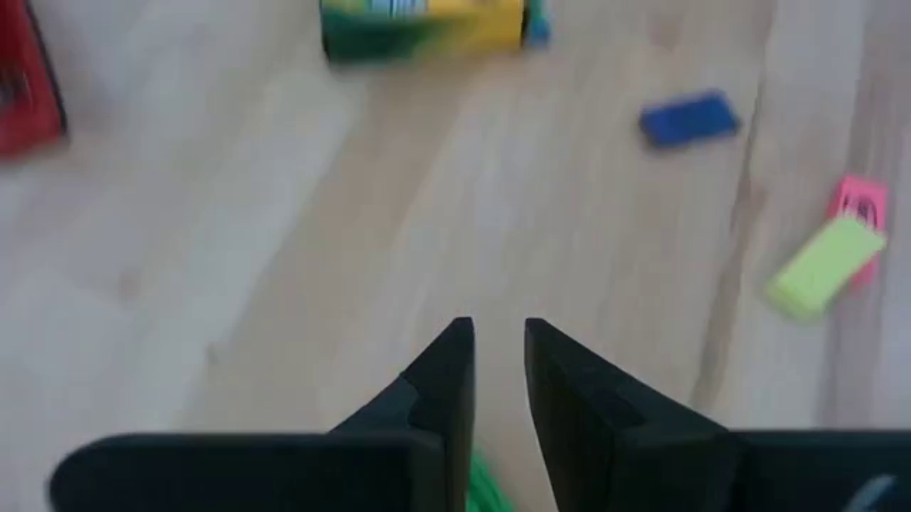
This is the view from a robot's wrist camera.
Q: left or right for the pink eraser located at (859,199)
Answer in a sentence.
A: Relative to my fingers, the pink eraser located at (859,199) is on my right.
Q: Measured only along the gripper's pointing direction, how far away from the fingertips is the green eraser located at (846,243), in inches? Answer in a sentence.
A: Measured along the approach axis, the fingertips are short of the green eraser located at (846,243) by 3.4 in.
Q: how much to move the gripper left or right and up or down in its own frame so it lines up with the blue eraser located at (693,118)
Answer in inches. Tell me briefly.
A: Move the gripper 4.1 in right and 1.7 in up.
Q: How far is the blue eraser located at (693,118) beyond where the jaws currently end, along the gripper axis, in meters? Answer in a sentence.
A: The blue eraser located at (693,118) lies ahead of the gripper tips, along the gripper axis, by 0.136 m.
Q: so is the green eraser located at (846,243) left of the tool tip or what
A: No
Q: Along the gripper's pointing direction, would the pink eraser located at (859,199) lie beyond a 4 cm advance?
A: Yes
